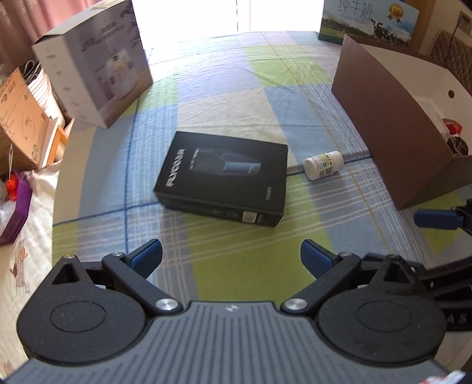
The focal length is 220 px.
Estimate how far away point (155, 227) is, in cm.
23.0
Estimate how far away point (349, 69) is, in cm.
26.7
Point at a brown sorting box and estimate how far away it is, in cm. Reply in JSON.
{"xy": [380, 124], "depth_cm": 23.4}
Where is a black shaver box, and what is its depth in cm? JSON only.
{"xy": [224, 174], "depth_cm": 20.9}
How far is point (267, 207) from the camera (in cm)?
19.4
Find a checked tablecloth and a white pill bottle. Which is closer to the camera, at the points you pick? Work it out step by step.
Checked tablecloth: at (251, 266), depth ≈ 20.8 cm
White pill bottle: at (324, 164), depth ≈ 24.0 cm
Comparison: 20.8 < 24.0
Answer: checked tablecloth
